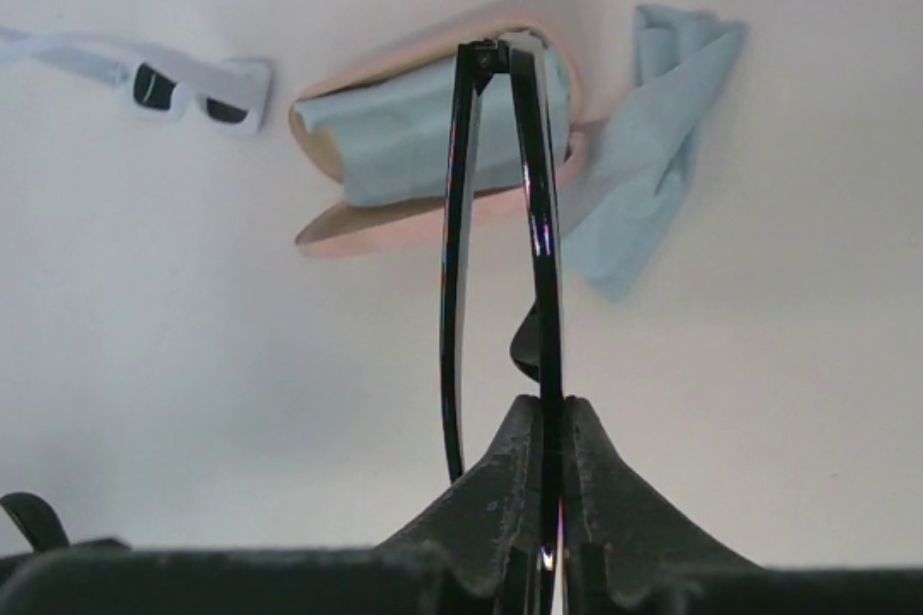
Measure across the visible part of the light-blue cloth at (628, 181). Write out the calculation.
Physical size: about 12.8 cm
Edge pixels: (588, 282), (697, 13)
Apparent size = sqrt((697 - 588)^2 + (282 - 13)^2) = 290 px
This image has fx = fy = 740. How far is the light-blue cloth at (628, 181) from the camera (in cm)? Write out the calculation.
Distance = focal length * physical size / apparent size = 740 * 12.8 / 290 = 32.7 cm
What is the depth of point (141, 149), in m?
0.511
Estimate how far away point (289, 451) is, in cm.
42.9
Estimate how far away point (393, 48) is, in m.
0.411
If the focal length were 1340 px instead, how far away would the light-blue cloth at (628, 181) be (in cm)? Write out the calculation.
Distance = focal length * physical size / apparent size = 1340 * 12.8 / 290 = 59.1 cm
